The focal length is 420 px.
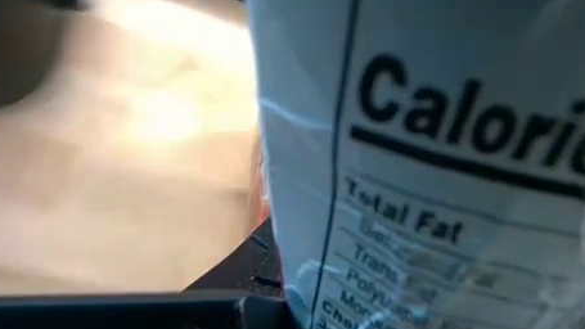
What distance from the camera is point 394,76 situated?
4.4 cm

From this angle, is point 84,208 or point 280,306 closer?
point 280,306

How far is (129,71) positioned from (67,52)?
4.1 centimetres

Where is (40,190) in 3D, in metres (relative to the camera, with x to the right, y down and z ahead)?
(-0.150, 0.015, 0.264)

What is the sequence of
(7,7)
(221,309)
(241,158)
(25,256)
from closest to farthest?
(221,309), (7,7), (25,256), (241,158)

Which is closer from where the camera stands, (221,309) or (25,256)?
(221,309)

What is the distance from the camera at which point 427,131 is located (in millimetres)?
45

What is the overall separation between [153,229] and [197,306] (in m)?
0.25

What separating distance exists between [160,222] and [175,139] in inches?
2.21

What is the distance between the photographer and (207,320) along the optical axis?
3.6 centimetres

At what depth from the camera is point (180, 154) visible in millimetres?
289

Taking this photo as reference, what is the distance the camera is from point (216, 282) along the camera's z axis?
6.3 cm

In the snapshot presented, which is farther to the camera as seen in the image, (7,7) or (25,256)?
(25,256)

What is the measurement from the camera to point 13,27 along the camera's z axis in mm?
207

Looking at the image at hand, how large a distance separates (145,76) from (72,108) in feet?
0.17

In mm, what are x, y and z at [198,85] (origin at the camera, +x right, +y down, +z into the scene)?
(-67, -58, 305)

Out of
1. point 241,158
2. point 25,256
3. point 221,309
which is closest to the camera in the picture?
point 221,309

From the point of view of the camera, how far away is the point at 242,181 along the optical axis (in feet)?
0.96

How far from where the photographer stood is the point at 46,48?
0.807 ft

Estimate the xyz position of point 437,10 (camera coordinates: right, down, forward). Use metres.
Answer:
(0.015, -0.015, 0.040)

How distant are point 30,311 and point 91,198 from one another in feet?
0.83

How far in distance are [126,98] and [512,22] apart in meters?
0.29

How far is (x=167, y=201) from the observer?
0.28 metres
